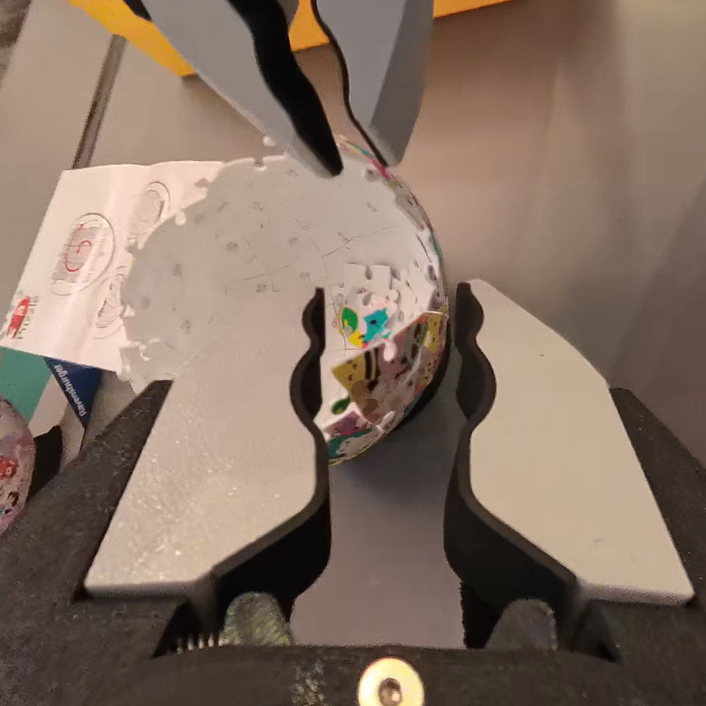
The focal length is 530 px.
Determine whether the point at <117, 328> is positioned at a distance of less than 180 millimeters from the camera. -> No.
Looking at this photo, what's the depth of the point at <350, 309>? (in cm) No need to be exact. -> 23 centimeters.
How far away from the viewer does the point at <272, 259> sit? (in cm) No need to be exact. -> 23 centimeters.
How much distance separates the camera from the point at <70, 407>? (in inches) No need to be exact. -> 13 inches.
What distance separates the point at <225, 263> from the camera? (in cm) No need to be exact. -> 23 centimeters.
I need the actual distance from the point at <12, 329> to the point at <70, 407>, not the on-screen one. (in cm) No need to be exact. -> 12 centimeters.
